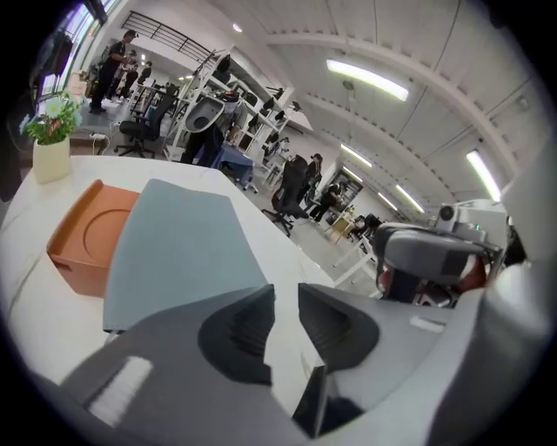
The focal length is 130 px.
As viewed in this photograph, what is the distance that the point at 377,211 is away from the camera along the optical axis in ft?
16.227

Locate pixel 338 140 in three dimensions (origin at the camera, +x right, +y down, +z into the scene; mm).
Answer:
(2238, -3132, 4372)

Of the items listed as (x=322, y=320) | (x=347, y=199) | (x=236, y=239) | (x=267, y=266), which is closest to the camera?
(x=322, y=320)

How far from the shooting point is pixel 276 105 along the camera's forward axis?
85.42 inches

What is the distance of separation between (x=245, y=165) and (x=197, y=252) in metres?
2.264

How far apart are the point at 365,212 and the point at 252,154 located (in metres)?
4.984

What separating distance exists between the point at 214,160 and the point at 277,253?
1682 mm

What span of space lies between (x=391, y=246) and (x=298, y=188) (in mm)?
1710

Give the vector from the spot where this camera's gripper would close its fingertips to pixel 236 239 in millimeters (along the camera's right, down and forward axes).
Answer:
(-75, -27, 80)

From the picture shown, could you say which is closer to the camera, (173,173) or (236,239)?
(236,239)

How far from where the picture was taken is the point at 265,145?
3025 millimetres

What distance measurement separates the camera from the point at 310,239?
2.667 metres

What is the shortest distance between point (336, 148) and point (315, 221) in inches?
124.44

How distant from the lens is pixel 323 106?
2732 millimetres

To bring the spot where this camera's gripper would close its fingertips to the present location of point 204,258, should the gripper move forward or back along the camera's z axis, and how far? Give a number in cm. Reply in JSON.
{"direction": "forward", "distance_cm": 2.4}

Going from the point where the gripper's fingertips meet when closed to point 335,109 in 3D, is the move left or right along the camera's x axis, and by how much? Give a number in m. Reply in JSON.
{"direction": "right", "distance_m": 1.389}

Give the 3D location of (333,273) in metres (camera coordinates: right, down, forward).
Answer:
(0.921, 0.915, 2.118)

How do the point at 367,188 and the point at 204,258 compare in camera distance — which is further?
the point at 367,188

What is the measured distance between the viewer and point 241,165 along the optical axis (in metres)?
2.129

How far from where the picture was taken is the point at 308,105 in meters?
3.236

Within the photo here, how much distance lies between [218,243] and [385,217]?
6.539 metres

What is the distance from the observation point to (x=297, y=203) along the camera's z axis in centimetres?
195.7

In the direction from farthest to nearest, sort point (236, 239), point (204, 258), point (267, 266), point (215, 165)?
1. point (215, 165)
2. point (267, 266)
3. point (236, 239)
4. point (204, 258)

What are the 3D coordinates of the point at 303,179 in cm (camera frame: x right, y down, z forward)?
(28.1, -53.8, 159.9)

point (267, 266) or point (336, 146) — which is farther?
point (336, 146)

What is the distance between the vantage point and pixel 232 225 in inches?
8.16

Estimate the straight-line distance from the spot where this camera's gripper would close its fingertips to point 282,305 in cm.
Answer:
17.9
